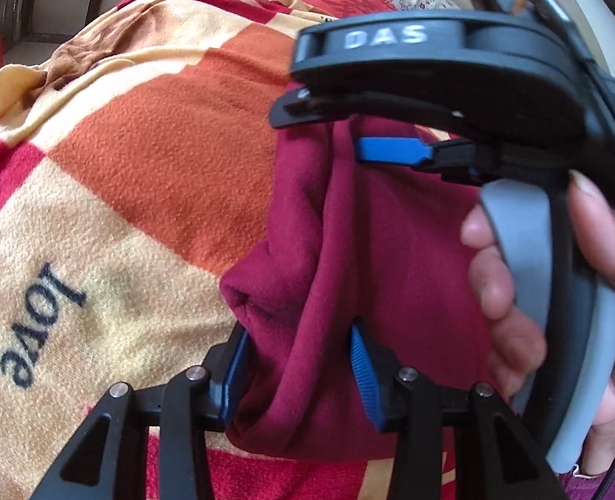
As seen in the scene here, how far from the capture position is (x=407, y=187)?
17.2cm

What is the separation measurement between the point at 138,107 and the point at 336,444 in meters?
0.20

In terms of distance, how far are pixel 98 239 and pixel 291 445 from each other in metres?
0.12

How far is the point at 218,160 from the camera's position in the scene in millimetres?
129

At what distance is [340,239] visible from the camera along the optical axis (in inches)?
4.36

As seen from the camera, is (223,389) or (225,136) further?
(225,136)

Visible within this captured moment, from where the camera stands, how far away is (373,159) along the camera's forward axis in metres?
0.15

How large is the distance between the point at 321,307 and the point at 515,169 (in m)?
0.09

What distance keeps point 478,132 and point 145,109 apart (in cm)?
15.6

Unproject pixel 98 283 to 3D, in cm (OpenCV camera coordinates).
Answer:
(-8.3, 1.3, 8.1)

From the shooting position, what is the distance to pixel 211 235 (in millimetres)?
119

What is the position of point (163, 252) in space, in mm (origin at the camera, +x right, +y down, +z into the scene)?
(-63, 1, 103)

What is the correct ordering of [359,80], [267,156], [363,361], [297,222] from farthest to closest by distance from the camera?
[267,156] → [297,222] → [363,361] → [359,80]

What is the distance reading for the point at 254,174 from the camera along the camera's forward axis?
0.467 feet

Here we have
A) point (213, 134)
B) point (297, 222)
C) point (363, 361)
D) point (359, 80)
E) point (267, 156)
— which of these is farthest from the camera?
point (267, 156)

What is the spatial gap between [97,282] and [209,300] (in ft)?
0.17

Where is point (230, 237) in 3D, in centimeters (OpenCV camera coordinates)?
(-3.7, -0.6, 12.4)

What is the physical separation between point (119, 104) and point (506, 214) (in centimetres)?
18.4

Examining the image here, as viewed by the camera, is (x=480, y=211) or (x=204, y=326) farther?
(x=204, y=326)

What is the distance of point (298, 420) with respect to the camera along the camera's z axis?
8.6cm

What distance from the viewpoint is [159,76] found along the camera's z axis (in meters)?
0.12

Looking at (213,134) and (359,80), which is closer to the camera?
(359,80)

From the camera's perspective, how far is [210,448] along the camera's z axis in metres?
0.08
